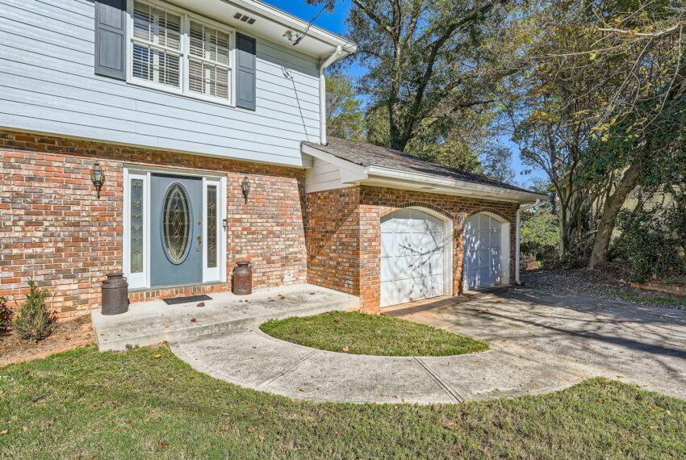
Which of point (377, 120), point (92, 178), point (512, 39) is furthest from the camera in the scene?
point (377, 120)

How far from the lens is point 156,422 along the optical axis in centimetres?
252

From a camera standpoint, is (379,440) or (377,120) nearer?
(379,440)

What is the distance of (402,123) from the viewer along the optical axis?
15422 millimetres

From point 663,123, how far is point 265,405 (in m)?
10.4

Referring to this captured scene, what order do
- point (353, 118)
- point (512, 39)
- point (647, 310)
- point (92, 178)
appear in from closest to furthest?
point (92, 178) → point (647, 310) → point (512, 39) → point (353, 118)

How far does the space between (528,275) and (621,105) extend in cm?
637

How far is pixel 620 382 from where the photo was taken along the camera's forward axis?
3357 mm

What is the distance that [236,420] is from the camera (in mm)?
2572

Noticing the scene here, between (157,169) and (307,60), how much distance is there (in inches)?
157

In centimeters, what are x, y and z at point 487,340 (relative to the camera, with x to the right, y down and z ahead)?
(206, 158, 479)

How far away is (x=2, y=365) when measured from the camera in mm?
3576

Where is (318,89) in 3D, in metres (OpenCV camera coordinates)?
(-0.56, -3.17, 7.62)

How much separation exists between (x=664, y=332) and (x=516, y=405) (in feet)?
13.4

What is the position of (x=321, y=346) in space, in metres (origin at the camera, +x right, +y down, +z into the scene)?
(-0.27, 1.45, 4.20)

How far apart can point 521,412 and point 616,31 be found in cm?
516

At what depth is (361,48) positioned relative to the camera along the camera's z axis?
15.6 metres

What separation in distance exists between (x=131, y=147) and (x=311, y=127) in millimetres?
3521

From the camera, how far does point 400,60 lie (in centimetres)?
1396

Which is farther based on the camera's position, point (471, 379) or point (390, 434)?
point (471, 379)

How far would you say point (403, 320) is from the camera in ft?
18.9

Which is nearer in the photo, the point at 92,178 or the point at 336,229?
the point at 92,178

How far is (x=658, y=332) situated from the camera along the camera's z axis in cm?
514
